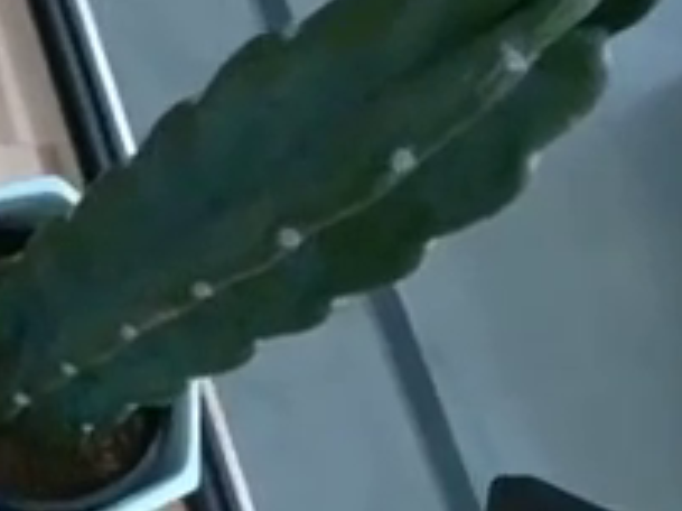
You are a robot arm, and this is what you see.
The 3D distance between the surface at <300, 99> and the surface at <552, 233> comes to 2.327 m.
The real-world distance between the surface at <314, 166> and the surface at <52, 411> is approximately 0.139 m.
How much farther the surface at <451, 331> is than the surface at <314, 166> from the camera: 1.929 m.
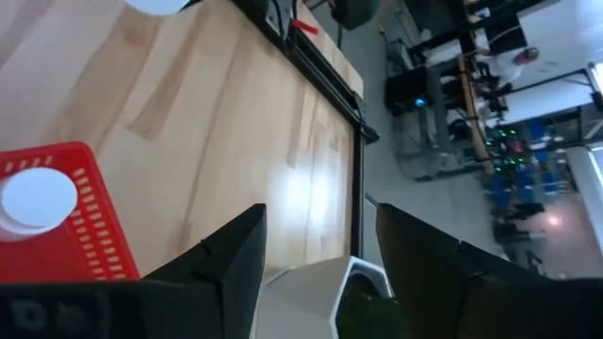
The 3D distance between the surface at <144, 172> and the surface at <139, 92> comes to 0.086 m.
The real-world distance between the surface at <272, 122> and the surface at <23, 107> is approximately 0.303 m.
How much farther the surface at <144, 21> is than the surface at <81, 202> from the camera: 0.113 m.
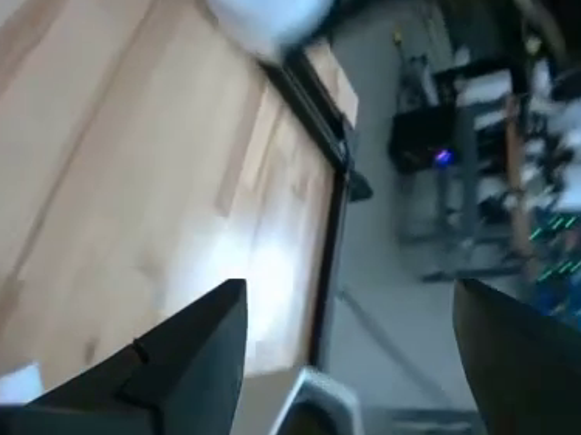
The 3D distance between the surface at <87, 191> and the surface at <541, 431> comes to 0.340 m.
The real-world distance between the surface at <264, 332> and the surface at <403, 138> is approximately 3.411 m.
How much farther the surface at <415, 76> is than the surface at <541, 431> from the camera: 4.238 m.
